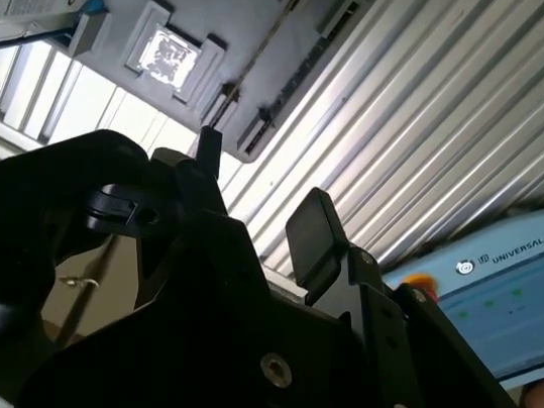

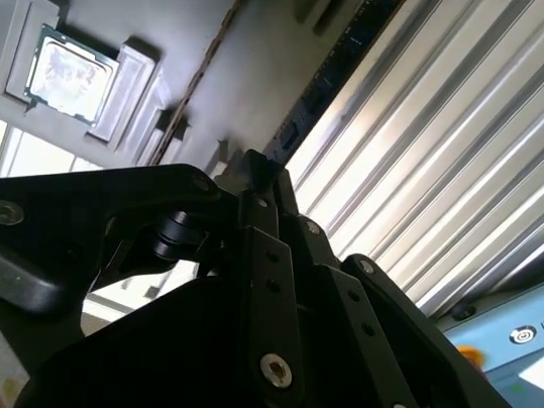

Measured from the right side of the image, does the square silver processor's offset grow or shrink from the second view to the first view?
shrink
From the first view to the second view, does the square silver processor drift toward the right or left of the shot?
left
